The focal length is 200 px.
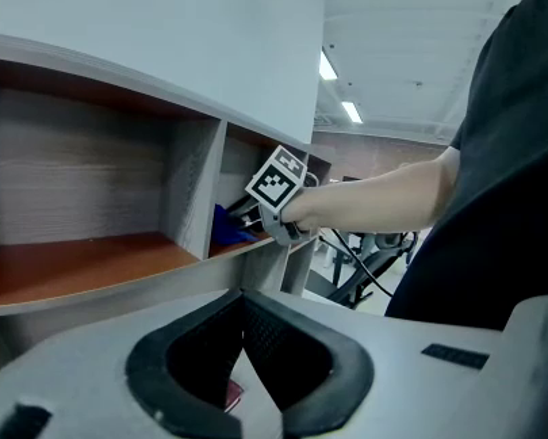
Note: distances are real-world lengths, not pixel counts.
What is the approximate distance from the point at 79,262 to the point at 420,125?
5164 mm

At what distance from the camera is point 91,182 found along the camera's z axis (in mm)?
223

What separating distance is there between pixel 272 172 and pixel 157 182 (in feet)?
0.675

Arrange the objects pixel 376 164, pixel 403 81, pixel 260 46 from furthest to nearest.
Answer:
pixel 376 164 > pixel 403 81 > pixel 260 46

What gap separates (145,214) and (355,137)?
16.300 feet

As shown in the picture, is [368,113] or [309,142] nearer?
[309,142]

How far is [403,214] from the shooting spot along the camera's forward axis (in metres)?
0.291

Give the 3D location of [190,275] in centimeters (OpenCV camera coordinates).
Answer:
(-19.3, 13.7, 45.1)

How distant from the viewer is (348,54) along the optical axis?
6.966 ft

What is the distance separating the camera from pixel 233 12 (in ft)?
1.041

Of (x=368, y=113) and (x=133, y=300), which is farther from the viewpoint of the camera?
(x=368, y=113)

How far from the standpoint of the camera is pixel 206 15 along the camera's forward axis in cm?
27.1

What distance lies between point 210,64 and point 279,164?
26.5 centimetres

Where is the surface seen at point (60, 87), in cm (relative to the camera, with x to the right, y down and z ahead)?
(-21.7, -13.1, 11.2)

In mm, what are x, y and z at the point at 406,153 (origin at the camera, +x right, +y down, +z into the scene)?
(2914, -1324, 3994)

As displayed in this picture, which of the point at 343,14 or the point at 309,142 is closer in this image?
the point at 309,142

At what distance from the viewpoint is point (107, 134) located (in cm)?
22.2

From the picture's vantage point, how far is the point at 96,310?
0.895 feet

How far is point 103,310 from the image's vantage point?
28.5cm

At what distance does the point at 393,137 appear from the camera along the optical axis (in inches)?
157.74

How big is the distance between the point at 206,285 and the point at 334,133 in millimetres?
4934

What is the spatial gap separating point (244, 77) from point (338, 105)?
3964 mm

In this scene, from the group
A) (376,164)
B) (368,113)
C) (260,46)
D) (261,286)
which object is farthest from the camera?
(376,164)
